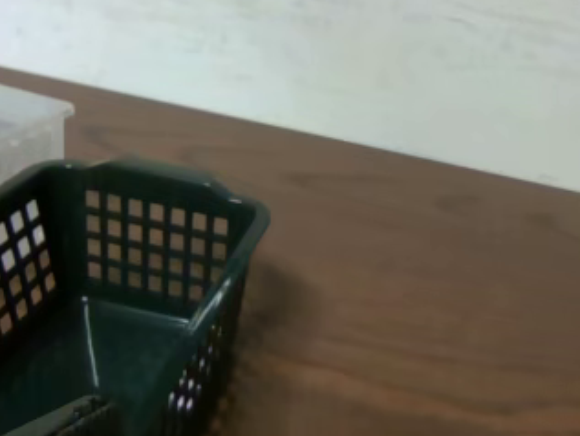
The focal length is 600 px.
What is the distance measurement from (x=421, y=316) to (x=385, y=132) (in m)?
0.259

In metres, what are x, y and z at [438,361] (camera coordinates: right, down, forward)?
(0.091, 0.088, 0.352)

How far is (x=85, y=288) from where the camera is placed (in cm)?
37.8

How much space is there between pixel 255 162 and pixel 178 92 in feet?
0.447

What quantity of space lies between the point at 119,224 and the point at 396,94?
1.042 ft

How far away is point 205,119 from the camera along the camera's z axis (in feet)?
2.085

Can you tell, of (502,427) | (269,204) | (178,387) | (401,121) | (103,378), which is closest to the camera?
(178,387)

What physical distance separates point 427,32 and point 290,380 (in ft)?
1.155

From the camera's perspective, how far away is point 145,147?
568 millimetres

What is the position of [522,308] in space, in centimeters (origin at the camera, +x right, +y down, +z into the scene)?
(16.6, 6.5, 40.1)

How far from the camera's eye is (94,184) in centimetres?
35.0

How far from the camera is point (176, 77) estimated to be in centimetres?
63.3

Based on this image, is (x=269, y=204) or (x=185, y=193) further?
(x=269, y=204)

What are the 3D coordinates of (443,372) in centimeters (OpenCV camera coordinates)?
(9.2, 9.3, 34.4)

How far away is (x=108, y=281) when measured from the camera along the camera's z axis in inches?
14.76

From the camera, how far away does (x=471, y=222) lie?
503 millimetres

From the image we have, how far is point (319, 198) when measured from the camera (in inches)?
20.30

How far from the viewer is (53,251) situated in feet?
1.189

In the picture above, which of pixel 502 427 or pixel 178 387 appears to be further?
pixel 502 427

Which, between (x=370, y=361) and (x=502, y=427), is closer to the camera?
(x=502, y=427)

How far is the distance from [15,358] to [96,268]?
65 mm

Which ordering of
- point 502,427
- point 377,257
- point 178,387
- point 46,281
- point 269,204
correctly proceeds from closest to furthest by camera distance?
point 178,387 → point 502,427 → point 46,281 → point 377,257 → point 269,204

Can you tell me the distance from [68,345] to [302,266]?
156 millimetres
